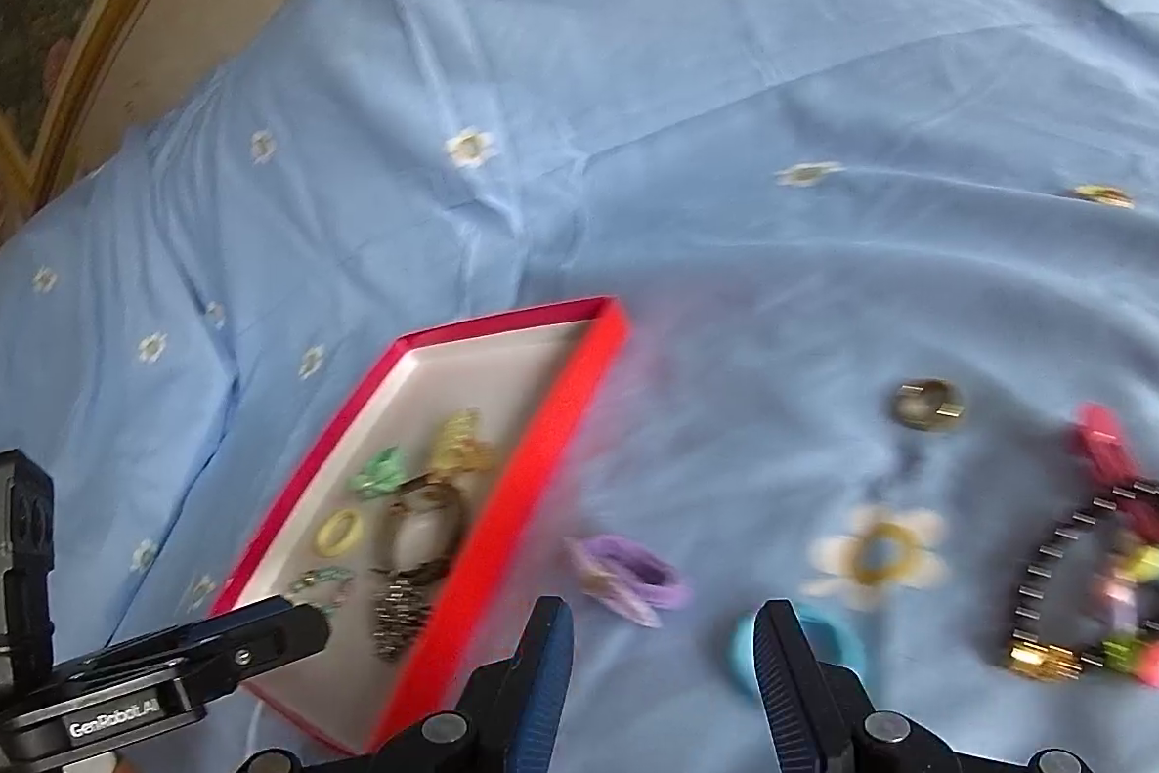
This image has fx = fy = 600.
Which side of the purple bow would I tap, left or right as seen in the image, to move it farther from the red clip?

right

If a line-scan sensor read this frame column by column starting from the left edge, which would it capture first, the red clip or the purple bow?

the purple bow

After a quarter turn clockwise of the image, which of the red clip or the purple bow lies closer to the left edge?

the purple bow

